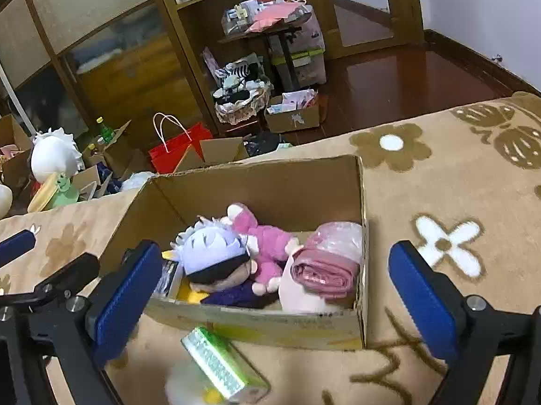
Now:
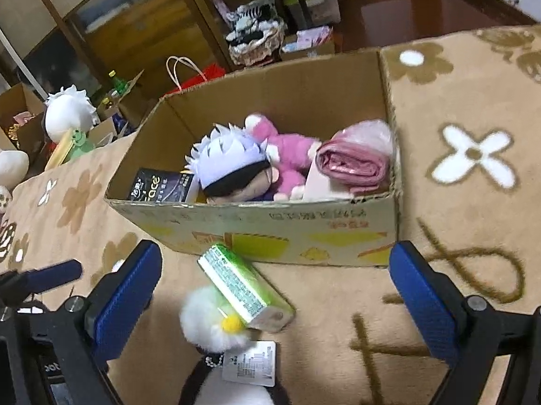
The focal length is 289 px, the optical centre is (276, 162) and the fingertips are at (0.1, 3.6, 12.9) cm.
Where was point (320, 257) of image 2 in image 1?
[293, 343]
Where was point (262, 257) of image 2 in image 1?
[241, 338]
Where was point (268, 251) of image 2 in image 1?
[246, 335]
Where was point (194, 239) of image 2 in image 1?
[178, 319]
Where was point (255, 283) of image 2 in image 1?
[234, 365]
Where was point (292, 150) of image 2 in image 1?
[271, 244]
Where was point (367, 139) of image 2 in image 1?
[339, 245]
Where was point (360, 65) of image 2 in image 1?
[338, 169]
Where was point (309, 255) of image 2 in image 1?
[284, 341]
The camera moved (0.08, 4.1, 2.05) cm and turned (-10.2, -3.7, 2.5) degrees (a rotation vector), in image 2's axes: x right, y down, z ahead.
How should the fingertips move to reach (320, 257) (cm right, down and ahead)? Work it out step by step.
Same point in image 1: (293, 343)
Lens distortion: too large to triangulate
Depth by eye ~ 21.7 cm
Right of the camera ~ 3.5 cm
Down from the camera ~ 7.5 cm
From the fingertips = (right, down, depth) - fingertips = (3.5, 7.5, 21.7) - (0.1, 3.6, 12.9) = (3.4, 3.9, 8.8) cm
If I closed now, would that point be between the fingertips? no
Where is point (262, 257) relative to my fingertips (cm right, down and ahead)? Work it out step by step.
Same point in image 1: (241, 338)
Lens distortion: too large to triangulate
Depth by eye ~ 24.3 cm
Right of the camera ~ -1.2 cm
Down from the camera ~ 8.3 cm
From the fingertips = (right, down, depth) - fingertips = (-1.2, 8.3, 24.3) - (0.1, 3.6, 12.9) = (-1.3, 4.7, 11.4) cm
If I closed now, would that point be between the fingertips? no
